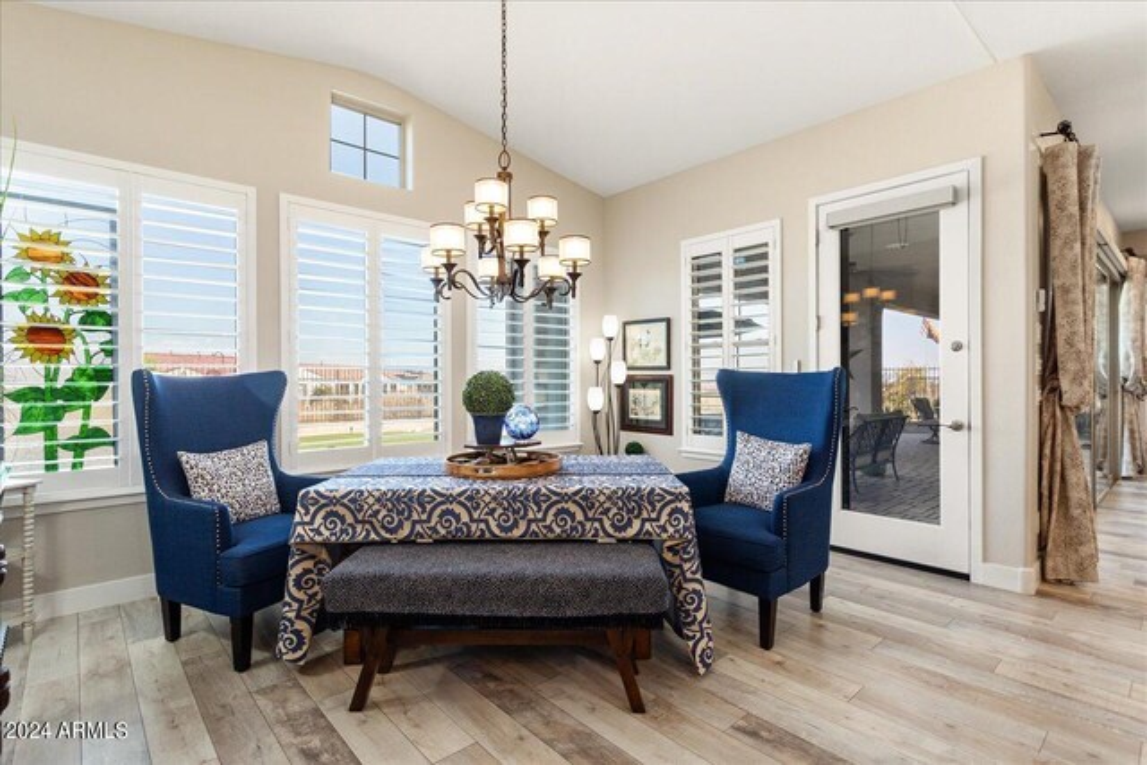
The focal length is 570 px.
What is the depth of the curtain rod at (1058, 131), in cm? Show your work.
Edge pixels: (1037, 135), (1078, 141)
Actual size ~ 24.1 cm
Apparent size = sqrt((1078 - 1037)**2 + (141 - 135)**2) = 41 px
Depth = focal length * actual size / apparent size = 570 * 24.1 / 41 = 335.0 cm
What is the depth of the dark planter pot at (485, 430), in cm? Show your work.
Edge pixels: (472, 422), (504, 422)
Actual size ~ 15.6 cm
Apparent size = 504 - 472 = 32 px
Depth = focal length * actual size / apparent size = 570 * 15.6 / 32 = 277.9 cm
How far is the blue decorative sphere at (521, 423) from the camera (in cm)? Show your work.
Edge pixels: (521, 403), (521, 442)
Actual size ~ 19.1 cm
Apparent size = 442 - 403 = 39 px
Depth = focal length * actual size / apparent size = 570 * 19.1 / 39 = 279.2 cm
